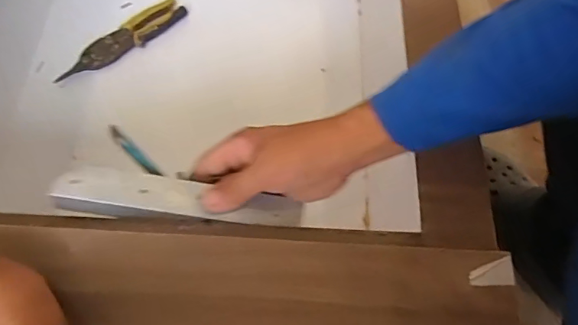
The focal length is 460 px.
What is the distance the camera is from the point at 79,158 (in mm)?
668

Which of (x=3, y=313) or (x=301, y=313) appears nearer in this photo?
(x=3, y=313)

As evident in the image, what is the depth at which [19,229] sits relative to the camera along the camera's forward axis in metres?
0.366

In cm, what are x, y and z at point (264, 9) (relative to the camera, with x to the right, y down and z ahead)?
(-4.4, -26.9, 81.6)

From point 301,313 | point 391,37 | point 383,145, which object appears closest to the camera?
point 301,313

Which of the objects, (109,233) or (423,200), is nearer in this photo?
(109,233)

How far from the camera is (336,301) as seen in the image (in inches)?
13.88

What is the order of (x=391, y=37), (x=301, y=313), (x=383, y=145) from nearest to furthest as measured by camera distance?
(x=301, y=313), (x=383, y=145), (x=391, y=37)

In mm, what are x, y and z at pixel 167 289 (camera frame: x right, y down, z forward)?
(-94, 98, 349)

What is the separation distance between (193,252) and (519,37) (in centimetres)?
28.9

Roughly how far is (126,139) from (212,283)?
0.151 metres

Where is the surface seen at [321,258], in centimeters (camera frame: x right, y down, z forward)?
(2.6, 7.7, 36.8)

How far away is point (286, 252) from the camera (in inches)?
14.53

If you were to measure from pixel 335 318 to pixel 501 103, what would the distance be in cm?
19.8

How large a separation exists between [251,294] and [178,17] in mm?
566

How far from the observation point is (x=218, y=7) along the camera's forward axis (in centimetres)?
80.0

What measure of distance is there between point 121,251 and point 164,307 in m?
0.057

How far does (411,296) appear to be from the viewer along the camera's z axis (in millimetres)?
357

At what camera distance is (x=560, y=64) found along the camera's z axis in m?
0.315

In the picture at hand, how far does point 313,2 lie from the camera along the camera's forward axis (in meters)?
0.836

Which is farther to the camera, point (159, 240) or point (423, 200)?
point (423, 200)

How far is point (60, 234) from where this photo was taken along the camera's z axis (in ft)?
1.196

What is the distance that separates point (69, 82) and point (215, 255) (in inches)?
19.28
